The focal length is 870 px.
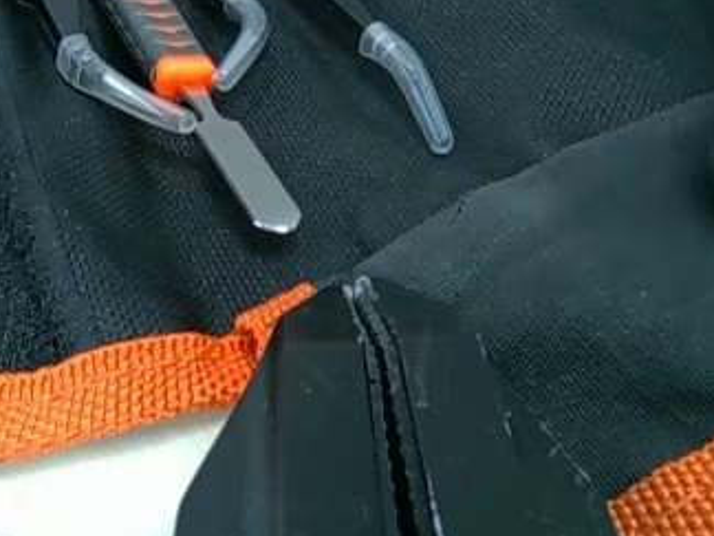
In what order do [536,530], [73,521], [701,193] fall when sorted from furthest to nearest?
[701,193], [73,521], [536,530]

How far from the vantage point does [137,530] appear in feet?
0.296

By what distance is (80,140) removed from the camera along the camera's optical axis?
0.413 feet

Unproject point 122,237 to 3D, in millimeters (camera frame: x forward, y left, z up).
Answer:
(114, 31, 4)

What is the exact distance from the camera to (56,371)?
10.2 centimetres

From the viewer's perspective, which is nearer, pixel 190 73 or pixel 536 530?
pixel 536 530

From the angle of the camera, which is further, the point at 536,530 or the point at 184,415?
the point at 184,415

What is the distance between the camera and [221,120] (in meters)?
0.133

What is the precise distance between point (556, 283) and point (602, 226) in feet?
0.039

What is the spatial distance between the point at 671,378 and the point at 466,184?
1.58 inches

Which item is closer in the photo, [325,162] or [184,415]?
[184,415]

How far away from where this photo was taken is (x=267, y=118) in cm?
13.5

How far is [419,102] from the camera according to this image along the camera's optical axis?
133 millimetres

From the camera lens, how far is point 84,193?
118 millimetres

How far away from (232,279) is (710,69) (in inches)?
3.23

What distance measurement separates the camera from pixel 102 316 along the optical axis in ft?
0.353

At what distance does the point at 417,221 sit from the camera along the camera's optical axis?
121 mm

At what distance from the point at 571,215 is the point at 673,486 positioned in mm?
36

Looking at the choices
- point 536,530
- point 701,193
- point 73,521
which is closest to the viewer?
point 536,530

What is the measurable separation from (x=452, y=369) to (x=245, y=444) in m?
0.019

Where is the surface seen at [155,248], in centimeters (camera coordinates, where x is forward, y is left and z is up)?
(11.5, 2.7, 0.3)

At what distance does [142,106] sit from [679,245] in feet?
0.258

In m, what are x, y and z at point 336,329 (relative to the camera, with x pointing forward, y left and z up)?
(0.084, 0.002, -0.006)
